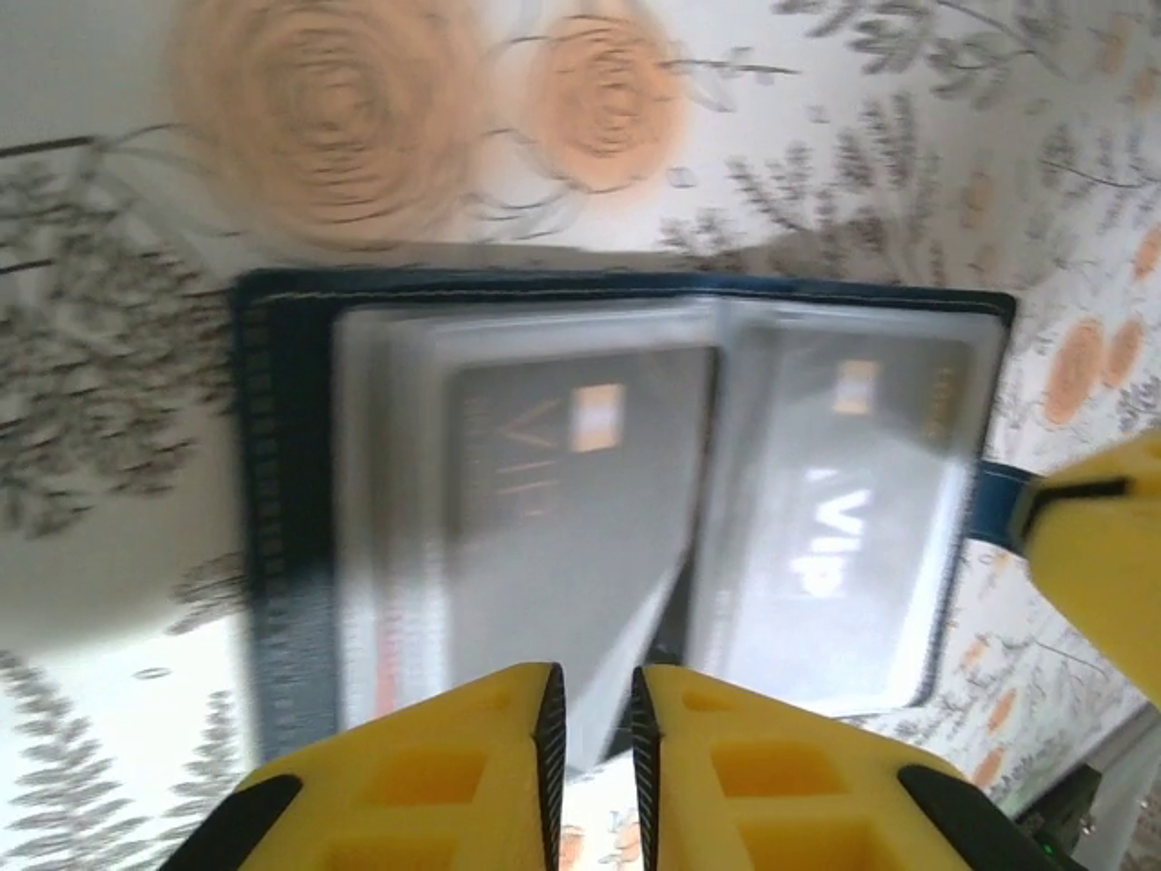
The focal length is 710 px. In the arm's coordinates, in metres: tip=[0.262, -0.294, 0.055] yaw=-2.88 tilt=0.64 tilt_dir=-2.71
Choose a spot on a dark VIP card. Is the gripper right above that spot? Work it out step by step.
Dark VIP card: pixel (574, 454)
Where the gripper would land: (491, 595)
Gap right in the picture ≈ 0.016 m
Gap up in the picture ≈ 0.022 m
Picture right, in the arm's axes = (cos(yaw), sin(yaw)) = (cos(-2.88), sin(-2.88)) = (-0.966, -0.259)
Picture up, in the arm's axes = (-sin(yaw), cos(yaw)) = (0.259, -0.966)
Move = gap right × picture right + gap up × picture up = 0.016 × (-0.966, -0.259) + 0.022 × (0.259, -0.966) = (-0.010, -0.025) m
Goal = tip + move = (0.262, -0.294) + (-0.010, -0.025) = (0.252, -0.319) m
Length of the move = √((-0.010)² + (-0.025)²) = 0.027 m
Lined up (within 0.02 m)? 0.027 ≥ 0.02, so no
